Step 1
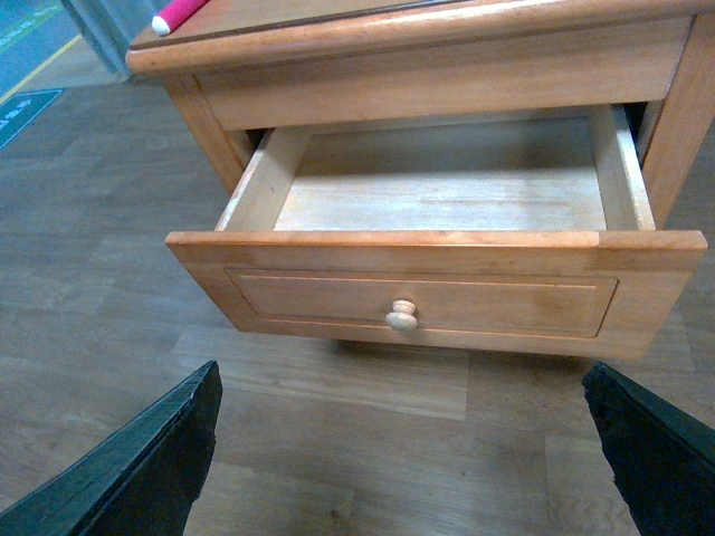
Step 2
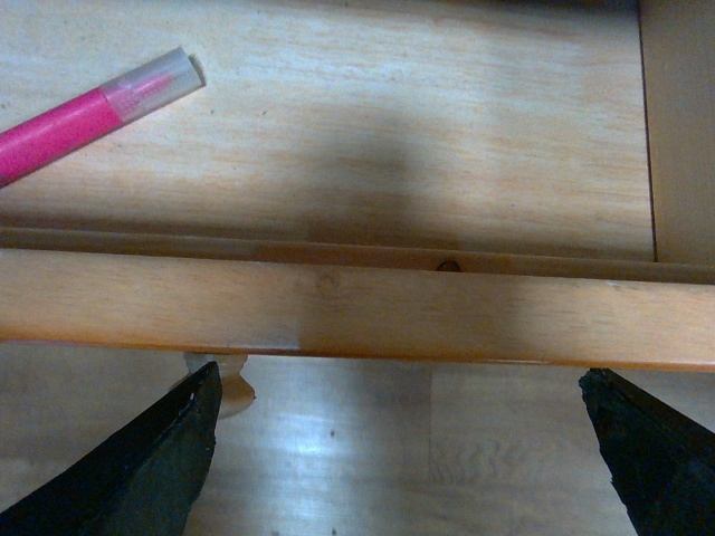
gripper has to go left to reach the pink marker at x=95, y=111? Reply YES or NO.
YES

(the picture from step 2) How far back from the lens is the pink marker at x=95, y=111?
0.177 m

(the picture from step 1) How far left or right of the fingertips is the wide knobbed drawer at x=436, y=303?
0.053 m to the right

